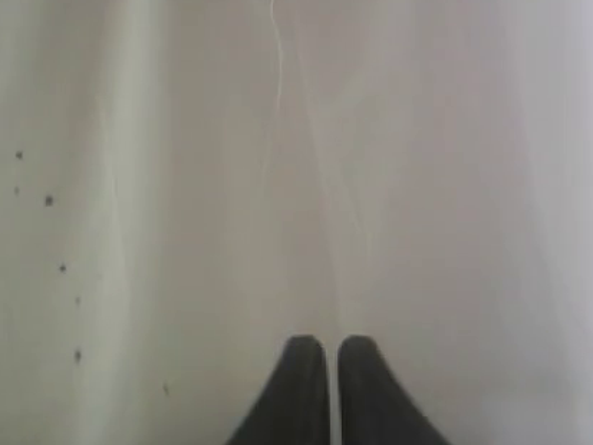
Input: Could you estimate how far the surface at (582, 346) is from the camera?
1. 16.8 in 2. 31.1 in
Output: 2.
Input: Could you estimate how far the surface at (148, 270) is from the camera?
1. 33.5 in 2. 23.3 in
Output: 1.
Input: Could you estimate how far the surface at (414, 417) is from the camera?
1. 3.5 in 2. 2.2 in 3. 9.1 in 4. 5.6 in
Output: 1.
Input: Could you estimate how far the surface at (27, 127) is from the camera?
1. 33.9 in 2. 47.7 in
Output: 1.
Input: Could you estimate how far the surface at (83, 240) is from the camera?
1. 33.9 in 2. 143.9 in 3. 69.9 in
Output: 1.
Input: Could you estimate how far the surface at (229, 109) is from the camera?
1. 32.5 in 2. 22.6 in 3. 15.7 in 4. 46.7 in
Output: 1.
